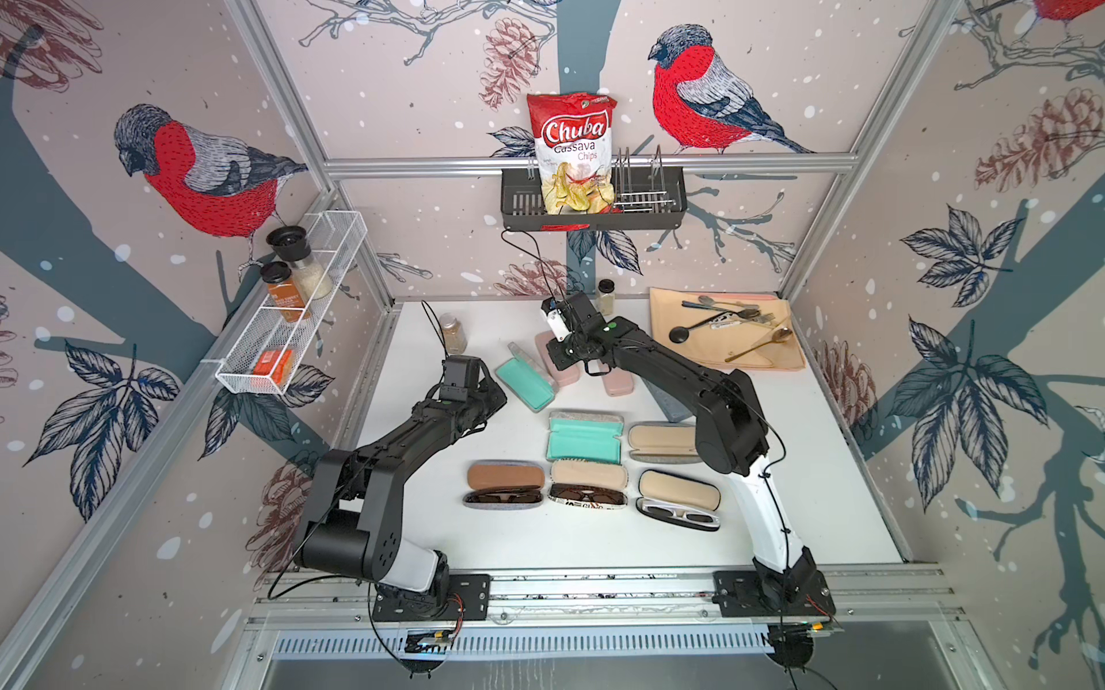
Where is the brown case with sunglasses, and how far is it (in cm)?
(497, 483), 87.3 cm
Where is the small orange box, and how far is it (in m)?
(277, 364), 0.652 m
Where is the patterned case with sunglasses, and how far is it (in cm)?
(589, 483), 86.5 cm
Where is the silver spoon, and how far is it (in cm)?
(703, 299), 120.7 cm
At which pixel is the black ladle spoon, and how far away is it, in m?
(678, 334), 1.136 m
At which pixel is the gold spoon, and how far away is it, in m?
(783, 333), 1.110 m
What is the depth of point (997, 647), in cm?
69.7
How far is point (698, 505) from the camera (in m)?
0.833
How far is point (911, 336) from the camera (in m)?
0.827
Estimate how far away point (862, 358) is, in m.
0.969
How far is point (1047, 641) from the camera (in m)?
0.607
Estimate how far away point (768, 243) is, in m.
1.181
